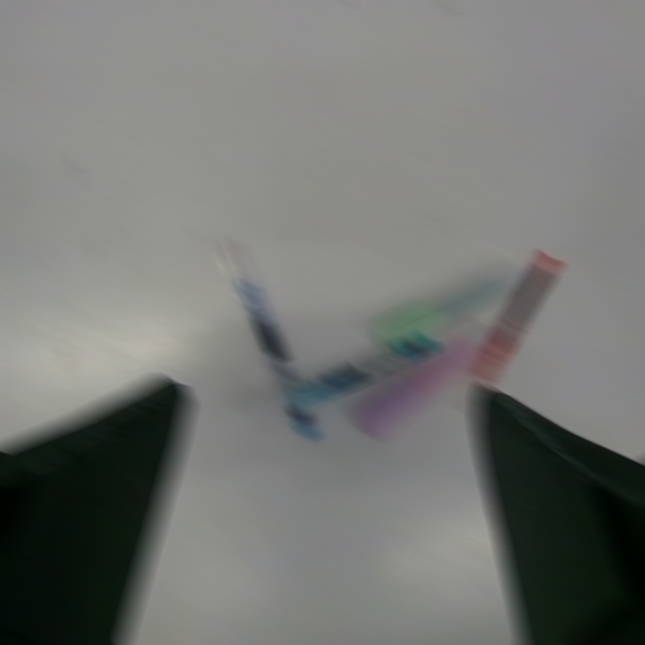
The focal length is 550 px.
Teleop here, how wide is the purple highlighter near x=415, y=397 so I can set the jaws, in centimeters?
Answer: 2.4 cm
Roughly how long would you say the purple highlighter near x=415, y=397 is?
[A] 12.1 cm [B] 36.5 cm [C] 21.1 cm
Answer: [A]
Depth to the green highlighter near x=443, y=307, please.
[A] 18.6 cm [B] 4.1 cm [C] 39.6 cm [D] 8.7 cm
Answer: [C]
